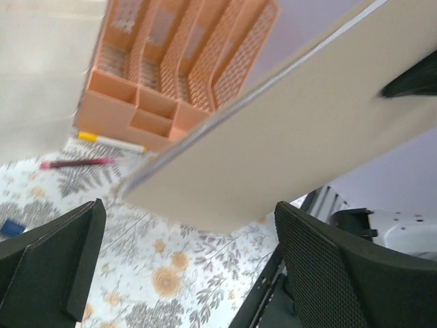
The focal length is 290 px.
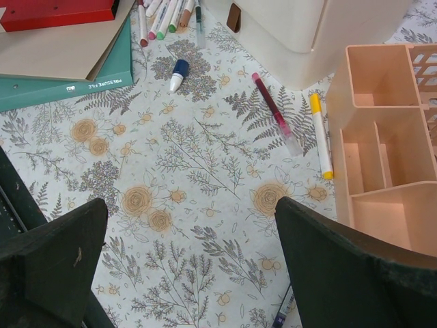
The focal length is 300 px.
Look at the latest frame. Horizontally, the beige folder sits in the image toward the left.
